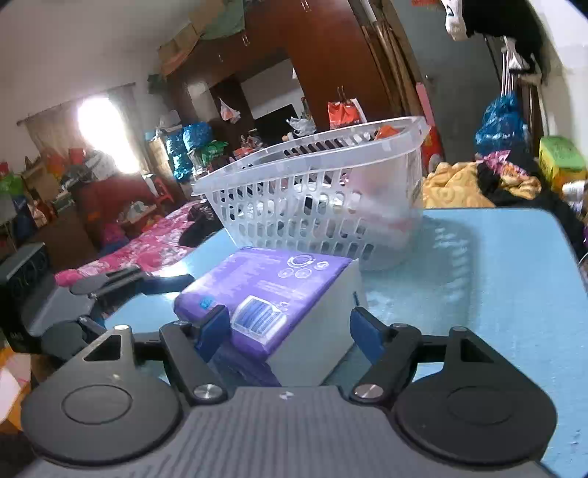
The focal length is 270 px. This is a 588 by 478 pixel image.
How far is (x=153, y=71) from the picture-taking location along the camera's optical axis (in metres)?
3.04

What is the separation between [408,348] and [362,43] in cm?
247.1

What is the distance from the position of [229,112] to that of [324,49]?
4.734 ft

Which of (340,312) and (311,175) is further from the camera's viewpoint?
(311,175)

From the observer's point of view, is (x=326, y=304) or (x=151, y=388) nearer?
(x=151, y=388)

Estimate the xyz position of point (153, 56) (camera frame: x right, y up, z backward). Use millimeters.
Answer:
(-2048, 2840, -2985)

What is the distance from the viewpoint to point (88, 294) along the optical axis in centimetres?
20.4

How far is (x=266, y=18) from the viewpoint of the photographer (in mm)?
1976

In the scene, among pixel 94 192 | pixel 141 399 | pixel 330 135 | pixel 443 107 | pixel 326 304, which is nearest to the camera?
pixel 141 399

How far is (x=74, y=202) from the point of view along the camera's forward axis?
85.81 inches

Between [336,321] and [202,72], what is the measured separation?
3.48 meters

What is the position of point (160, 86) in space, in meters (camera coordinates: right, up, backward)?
(-1.840, 2.263, -3.085)

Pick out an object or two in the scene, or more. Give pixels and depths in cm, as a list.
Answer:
- basket (323, 199): 23.9 cm

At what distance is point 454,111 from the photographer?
1899 mm

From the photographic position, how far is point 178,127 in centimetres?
316.4

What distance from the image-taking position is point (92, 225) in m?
2.35

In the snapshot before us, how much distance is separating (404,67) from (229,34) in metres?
1.81

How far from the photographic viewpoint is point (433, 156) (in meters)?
2.12
